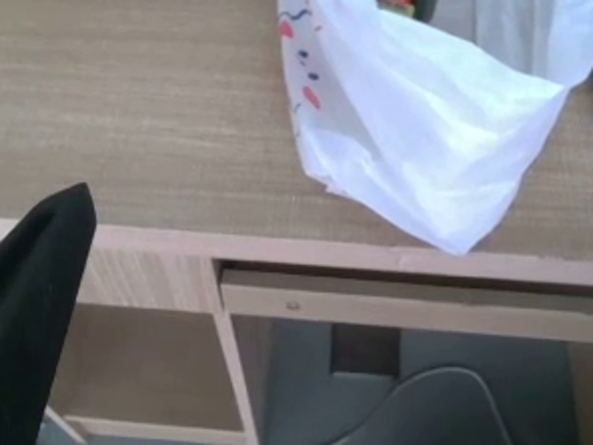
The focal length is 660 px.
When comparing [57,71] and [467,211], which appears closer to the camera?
[467,211]

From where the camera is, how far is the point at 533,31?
41.6cm

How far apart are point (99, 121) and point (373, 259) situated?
0.192 metres

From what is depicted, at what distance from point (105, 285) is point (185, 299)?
58mm

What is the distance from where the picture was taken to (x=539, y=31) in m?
0.402

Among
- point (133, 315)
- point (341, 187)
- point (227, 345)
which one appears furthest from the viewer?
point (133, 315)

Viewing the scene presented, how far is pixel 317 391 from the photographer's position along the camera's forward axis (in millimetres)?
996

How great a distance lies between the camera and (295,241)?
0.370m

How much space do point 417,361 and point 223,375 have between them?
1.025ft

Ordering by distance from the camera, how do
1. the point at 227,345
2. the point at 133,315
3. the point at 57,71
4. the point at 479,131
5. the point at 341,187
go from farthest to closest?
1. the point at 133,315
2. the point at 227,345
3. the point at 57,71
4. the point at 341,187
5. the point at 479,131

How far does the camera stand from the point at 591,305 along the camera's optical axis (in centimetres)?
43.8

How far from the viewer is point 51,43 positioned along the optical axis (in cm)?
45.7

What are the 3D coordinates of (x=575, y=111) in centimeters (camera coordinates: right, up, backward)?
(17.9, 7.1, -43.3)

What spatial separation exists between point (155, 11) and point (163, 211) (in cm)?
17.7

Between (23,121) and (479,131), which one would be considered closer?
(479,131)

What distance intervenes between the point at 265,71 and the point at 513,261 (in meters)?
0.200

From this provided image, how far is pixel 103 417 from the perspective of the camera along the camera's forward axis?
0.866 m

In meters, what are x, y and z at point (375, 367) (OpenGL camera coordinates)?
(0.116, -0.222, -1.011)

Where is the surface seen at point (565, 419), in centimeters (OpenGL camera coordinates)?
(38.9, -28.9, -97.2)

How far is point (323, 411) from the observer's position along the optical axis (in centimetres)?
98.0

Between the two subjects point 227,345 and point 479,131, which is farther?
point 227,345

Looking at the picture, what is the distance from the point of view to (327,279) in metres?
0.454

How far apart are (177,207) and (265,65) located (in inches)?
4.97
